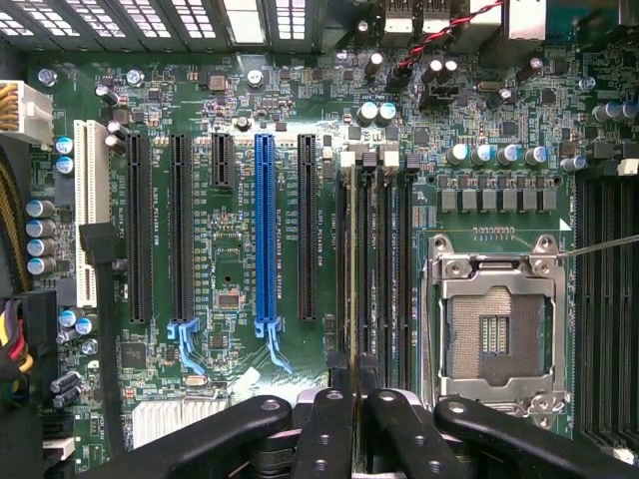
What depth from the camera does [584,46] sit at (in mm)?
202

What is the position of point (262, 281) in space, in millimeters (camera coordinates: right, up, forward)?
(-27, -18, 189)

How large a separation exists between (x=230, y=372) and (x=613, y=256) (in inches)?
8.16

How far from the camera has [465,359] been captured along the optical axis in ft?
0.653

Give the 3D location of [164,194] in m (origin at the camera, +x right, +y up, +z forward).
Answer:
(-0.076, 0.025, 0.195)

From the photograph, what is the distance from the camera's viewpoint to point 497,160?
0.201 meters

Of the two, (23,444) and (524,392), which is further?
(524,392)

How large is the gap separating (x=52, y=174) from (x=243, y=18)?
0.119m

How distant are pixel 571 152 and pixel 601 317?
0.290ft

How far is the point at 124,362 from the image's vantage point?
0.195 meters

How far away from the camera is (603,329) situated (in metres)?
0.204

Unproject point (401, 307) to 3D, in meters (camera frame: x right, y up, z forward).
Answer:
(0.042, -0.032, 0.199)

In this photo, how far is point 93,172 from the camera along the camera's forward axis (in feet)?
0.589

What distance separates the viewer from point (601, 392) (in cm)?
20.4

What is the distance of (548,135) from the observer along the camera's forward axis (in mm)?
203

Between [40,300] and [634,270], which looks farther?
[634,270]

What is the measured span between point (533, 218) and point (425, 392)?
0.106 m

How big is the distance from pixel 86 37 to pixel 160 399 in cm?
17.6

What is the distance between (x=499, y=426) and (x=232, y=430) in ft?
0.206

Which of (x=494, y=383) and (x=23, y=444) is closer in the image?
(x=23, y=444)

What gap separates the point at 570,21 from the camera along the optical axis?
0.195m
